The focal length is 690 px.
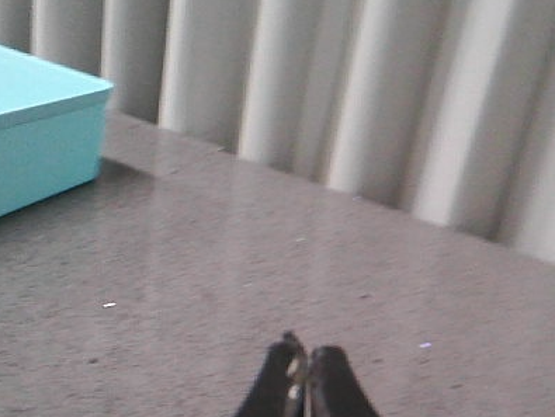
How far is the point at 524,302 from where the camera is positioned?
628 mm

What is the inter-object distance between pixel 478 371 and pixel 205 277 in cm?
23.2

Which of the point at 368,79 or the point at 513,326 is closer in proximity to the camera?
the point at 513,326

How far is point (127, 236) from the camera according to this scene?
0.623 metres

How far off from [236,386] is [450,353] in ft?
0.589

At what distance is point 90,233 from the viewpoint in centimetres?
61.7

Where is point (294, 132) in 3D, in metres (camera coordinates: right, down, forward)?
(0.021, -0.093, 0.838)

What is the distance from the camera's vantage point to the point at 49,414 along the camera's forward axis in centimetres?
41.7

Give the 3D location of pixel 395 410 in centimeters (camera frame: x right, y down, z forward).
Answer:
(8.0, 13.8, 46.6)

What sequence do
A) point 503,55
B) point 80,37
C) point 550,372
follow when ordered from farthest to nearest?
point 80,37
point 503,55
point 550,372

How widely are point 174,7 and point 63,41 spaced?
0.641ft

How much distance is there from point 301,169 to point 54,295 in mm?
397

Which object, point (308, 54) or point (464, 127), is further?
point (308, 54)

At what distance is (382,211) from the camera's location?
767mm

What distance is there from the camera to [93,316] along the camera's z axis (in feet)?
1.673

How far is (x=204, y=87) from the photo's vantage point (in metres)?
0.858

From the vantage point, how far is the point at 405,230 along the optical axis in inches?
28.75

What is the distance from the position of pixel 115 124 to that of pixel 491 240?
1.576ft

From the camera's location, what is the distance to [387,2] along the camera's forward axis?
0.716 m

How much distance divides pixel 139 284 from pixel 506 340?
0.305 m

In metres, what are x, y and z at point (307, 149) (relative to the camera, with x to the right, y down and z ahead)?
(0.036, -0.072, 0.839)

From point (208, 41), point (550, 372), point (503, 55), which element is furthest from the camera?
point (208, 41)

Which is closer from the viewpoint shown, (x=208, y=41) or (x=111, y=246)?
(x=111, y=246)
